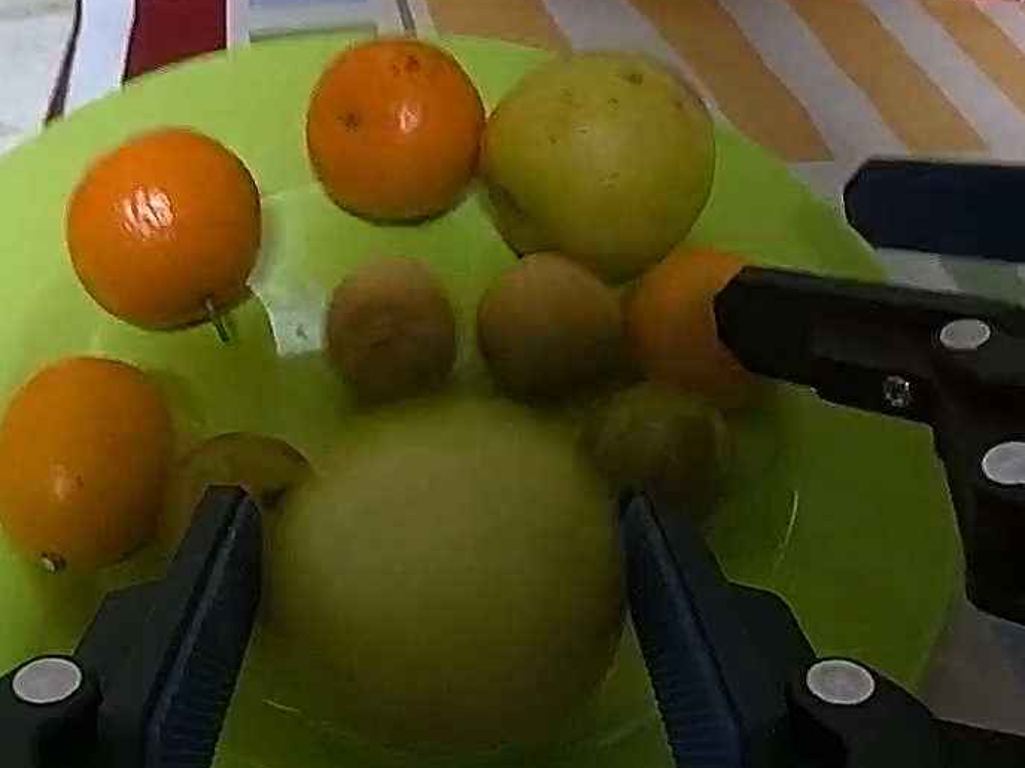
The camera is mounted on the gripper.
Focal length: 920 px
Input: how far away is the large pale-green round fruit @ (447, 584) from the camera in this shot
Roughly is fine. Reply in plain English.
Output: In this image, the depth of the large pale-green round fruit @ (447, 584) is roughly 0.09 m.
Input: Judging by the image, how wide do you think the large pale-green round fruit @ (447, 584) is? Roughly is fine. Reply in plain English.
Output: In reality, the large pale-green round fruit @ (447, 584) is 0.04 m wide.
